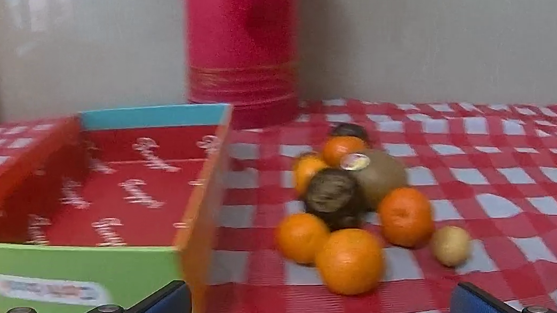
Query: Compared with 2cm, is the tangerine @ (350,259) wider?
Result: Yes.
Query: The cardboard box @ (107,211) doesn't move. Which way, right or left, does the small pale fruit @ (451,243) need to travel in the image to reach it?
Result: Left.
Query: To bring the small pale fruit @ (451,243) to the brown kiwi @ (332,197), should the robot move it toward the left or the right side of the image?
Result: Left.
